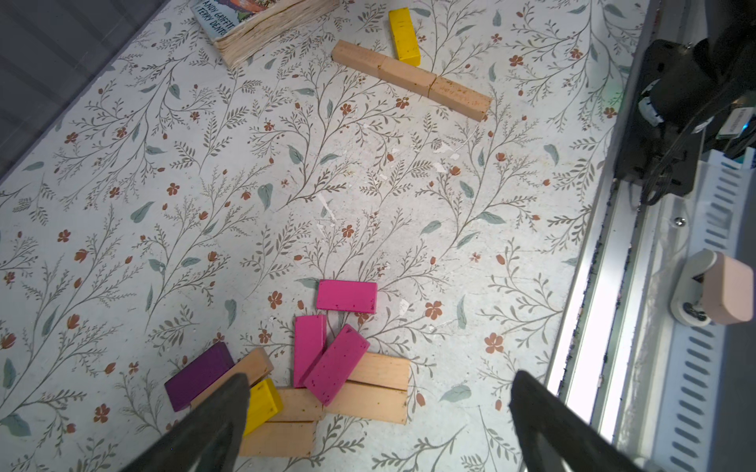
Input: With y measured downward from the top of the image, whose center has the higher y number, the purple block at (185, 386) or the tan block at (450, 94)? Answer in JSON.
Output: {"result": "the purple block"}
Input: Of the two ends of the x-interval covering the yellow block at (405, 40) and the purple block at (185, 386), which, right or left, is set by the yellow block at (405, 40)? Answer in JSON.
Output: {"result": "right"}
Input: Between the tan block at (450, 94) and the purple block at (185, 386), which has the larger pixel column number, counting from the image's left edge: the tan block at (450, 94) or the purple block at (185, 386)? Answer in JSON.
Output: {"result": "the tan block"}
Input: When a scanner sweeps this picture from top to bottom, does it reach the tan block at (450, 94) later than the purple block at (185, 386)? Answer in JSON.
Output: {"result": "no"}
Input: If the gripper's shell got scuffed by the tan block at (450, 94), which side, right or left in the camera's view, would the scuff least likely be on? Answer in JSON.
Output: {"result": "left"}
